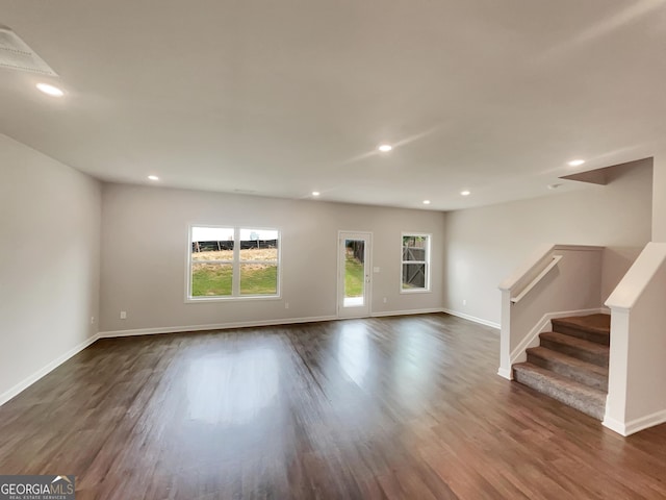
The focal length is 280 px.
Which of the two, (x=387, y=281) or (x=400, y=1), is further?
(x=387, y=281)

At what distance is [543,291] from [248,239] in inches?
201

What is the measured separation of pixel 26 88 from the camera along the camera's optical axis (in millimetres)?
1925

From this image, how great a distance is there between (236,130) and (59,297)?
3.36 metres

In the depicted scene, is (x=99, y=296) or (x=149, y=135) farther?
(x=99, y=296)

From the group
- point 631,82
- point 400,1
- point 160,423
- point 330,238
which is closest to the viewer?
point 400,1

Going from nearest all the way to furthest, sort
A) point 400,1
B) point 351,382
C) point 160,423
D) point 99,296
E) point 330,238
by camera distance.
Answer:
1. point 400,1
2. point 160,423
3. point 351,382
4. point 99,296
5. point 330,238

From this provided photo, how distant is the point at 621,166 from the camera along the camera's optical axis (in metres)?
4.18

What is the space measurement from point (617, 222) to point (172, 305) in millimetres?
7479

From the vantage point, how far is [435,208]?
7.05 m

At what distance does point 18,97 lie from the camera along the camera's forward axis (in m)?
2.05

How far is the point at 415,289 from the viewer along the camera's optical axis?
729cm

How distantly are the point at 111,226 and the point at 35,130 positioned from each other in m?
2.53

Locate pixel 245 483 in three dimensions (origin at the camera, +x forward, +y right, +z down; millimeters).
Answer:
(1840, -578, 1535)

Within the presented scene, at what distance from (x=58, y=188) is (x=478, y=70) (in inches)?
189

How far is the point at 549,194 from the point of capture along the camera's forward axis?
5020 millimetres

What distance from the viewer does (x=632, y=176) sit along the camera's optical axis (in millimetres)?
4074

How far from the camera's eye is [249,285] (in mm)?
5816

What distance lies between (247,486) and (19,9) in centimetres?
281

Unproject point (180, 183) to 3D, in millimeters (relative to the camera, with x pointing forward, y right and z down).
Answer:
(4777, -2601, -1128)

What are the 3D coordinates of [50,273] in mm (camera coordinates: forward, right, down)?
(3473, -3504, 290)

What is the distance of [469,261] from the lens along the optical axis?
6.66m
